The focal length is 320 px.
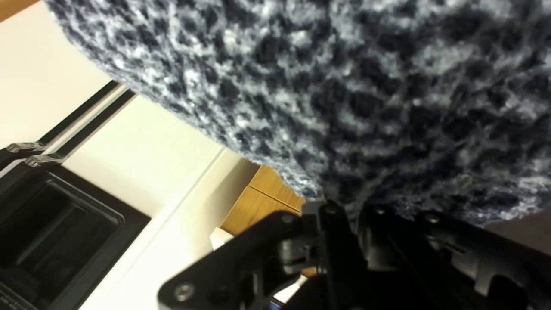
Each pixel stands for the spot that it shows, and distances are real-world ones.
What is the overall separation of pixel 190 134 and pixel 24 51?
615mm

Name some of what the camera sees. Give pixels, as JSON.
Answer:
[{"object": "blanket", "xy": [345, 95]}]

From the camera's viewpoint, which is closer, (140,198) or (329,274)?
(329,274)

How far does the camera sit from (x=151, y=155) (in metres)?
0.794

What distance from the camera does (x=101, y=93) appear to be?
88.6cm

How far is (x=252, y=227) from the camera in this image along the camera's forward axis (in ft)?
0.376

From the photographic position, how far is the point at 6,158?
2.270 feet

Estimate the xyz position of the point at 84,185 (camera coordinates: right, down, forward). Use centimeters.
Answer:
(-44.4, 6.8, 72.6)

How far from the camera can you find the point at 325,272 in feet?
0.287

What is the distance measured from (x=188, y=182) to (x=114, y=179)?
0.557 ft

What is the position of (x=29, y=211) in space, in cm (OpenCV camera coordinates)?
(-54.3, 12.2, 69.4)

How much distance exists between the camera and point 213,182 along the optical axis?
0.864 meters

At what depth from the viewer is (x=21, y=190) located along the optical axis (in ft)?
2.255

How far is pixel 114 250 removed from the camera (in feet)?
2.137

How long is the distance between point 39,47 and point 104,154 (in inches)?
19.78

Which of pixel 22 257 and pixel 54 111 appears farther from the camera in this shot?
pixel 54 111

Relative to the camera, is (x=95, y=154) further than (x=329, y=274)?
Yes

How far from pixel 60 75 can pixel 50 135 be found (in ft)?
0.788
